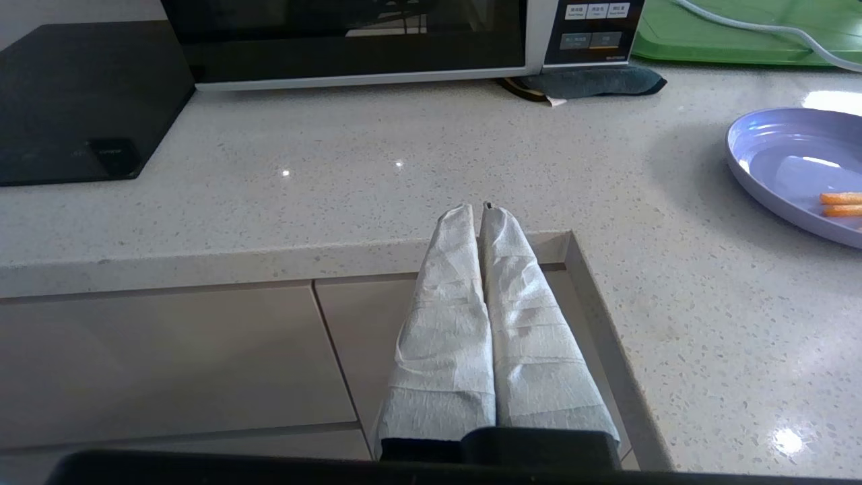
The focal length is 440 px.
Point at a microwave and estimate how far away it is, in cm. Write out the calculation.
Position in the image: (261, 44)
Edges: (180, 45), (632, 45)
Span in pixels = 632 − 180 = 452 px
Physical span ≈ 48.4 cm
Distance from the camera = focal length × physical span / span in pixels = 440 × 48.4 / 452 = 47.1 cm
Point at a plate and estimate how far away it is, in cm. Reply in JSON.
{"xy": [794, 145], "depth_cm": 43.1}
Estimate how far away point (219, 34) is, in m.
0.438
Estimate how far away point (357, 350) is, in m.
0.455
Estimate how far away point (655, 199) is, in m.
0.377
